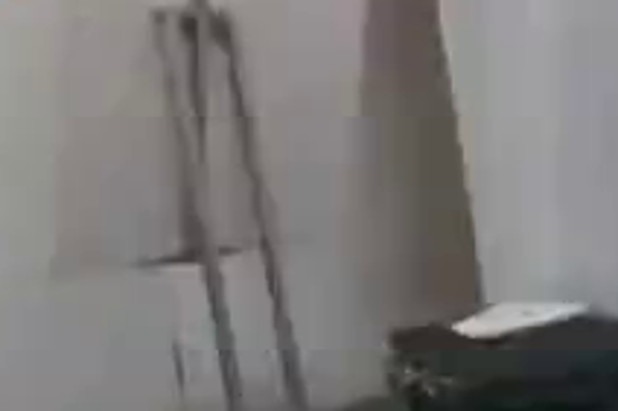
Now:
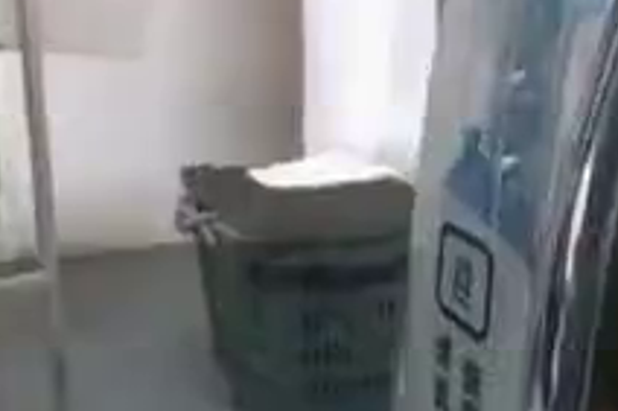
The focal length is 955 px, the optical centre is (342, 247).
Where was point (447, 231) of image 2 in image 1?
out of view
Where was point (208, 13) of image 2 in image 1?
[357, 186]
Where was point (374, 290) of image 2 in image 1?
out of view
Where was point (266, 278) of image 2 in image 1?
out of view
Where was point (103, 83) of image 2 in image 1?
hidden
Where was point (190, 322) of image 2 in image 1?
out of view
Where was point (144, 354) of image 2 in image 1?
out of view
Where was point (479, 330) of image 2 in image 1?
out of view
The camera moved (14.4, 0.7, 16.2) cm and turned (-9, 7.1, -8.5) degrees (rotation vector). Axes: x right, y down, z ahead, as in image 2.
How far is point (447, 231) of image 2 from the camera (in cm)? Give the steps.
Match in image 1: out of view, so can't triangulate
Depth ≈ 21.2 cm
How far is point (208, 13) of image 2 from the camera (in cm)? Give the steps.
Match in image 1: (357, 186)
Lens distortion: small
With the camera's turn undone = (357, 186) rotated by (9, -7.1, 8.5) degrees = (258, 26)
Shift in x = 258 - 208 = 50 px
Pixels from centre = 258 - 342 = -84 px
Depth = (focal length * move right - pixels from centre * move ahead) / shift = (955 * 14.4 - (-84) * 16.2) / 50 = (13752 - (-1360.8)) / 50 = 15112.8 / 50 = 302.3 cm
